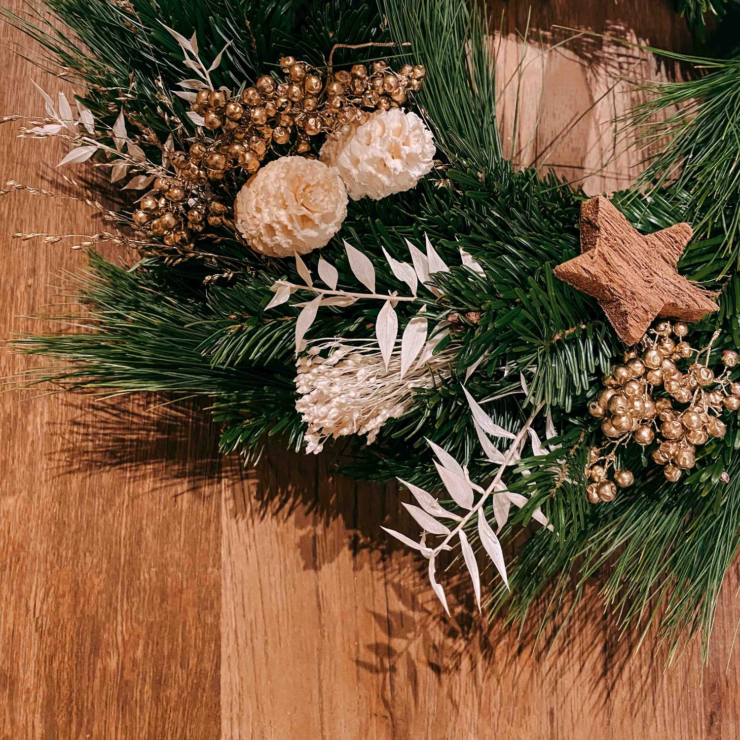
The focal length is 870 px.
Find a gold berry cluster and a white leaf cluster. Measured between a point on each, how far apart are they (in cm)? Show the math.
Gold berry cluster: pixel (260, 134), depth ≈ 43.1 cm
White leaf cluster: pixel (467, 503), depth ≈ 39.8 cm
Gap in the image plane ≈ 20.3 cm
Depth gap = 43.1 - 39.8 = 3.3 cm
Total distance = √(gap in the image plane² + depth gap²) = √(20.3² + 3.3²) = 20.6 cm
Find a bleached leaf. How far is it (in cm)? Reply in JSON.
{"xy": [470, 565], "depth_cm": 38.7}
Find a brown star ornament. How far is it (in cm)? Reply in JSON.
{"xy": [633, 271], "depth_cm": 40.5}
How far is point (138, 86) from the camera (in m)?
0.457
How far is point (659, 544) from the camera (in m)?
0.447
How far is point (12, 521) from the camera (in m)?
0.498
